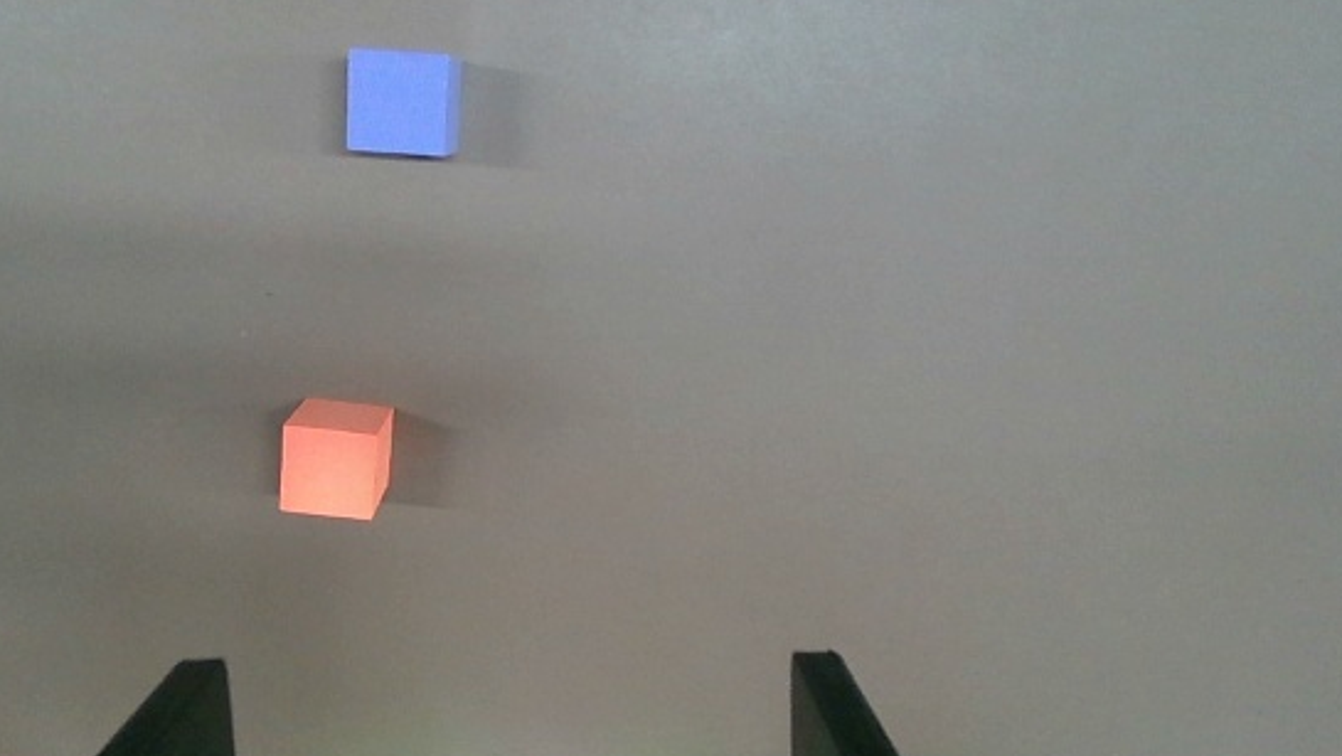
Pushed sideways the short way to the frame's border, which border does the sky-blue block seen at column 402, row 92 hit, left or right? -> left
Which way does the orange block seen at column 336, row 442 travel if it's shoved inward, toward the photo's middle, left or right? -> right
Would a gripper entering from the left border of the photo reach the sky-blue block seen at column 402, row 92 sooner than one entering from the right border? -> yes
